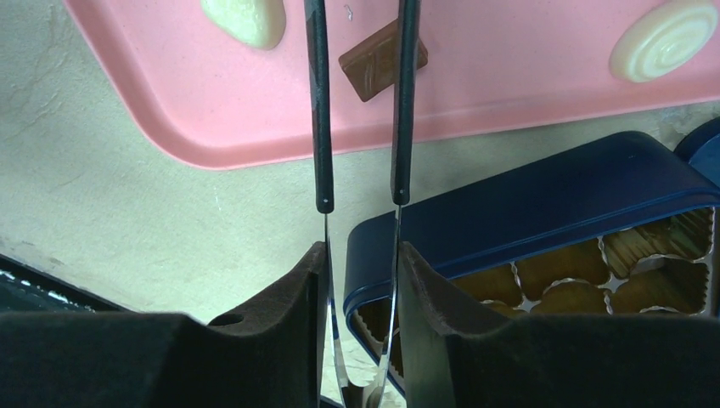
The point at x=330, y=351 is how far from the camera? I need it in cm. I'd estimate 32.2 cm.
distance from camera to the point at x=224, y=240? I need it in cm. About 23.9 cm.
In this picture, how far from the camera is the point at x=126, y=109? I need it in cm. Roughly 16.8 cm from the viewpoint.
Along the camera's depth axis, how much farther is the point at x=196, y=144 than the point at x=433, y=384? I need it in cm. The point at x=196, y=144 sits 12.9 cm further back.
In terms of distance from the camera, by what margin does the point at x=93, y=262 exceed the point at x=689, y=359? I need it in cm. About 22.1 cm further away.
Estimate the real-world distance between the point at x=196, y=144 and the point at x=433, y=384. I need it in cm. Estimated: 17.5 cm.
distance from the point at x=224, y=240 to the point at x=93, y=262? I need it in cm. roughly 9.9 cm
